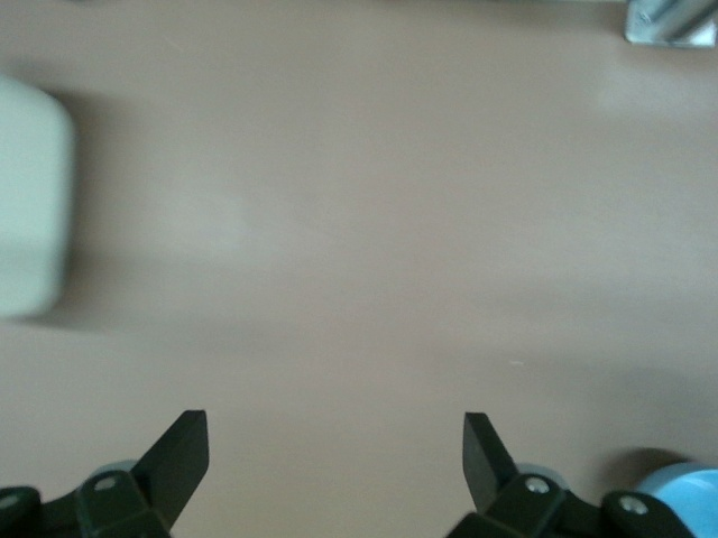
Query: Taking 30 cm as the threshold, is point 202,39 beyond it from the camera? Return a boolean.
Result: True
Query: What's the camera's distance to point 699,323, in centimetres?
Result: 43.3 cm.
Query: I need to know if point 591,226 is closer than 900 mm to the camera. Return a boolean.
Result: True
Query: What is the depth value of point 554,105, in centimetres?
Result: 43.9 cm.
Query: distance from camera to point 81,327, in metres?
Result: 0.494 m.
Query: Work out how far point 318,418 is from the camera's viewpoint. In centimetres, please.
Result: 47.2 cm.
